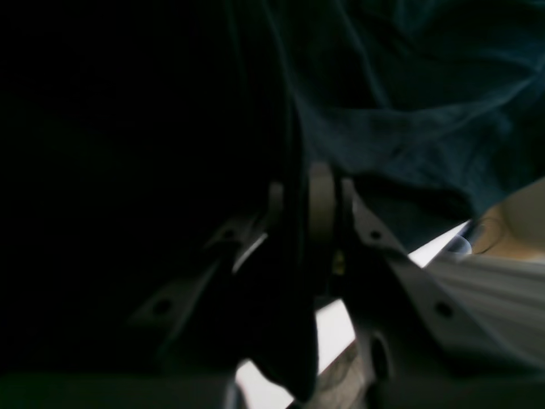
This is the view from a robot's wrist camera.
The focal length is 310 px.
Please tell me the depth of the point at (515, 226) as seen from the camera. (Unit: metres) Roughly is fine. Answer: 1.3
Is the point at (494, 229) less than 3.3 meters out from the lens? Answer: yes
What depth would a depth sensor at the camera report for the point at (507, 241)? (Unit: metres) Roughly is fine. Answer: 1.3
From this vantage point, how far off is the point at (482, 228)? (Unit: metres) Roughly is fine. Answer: 1.3
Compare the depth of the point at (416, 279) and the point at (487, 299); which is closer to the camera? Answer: point at (416, 279)
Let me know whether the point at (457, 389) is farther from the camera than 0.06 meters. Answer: no
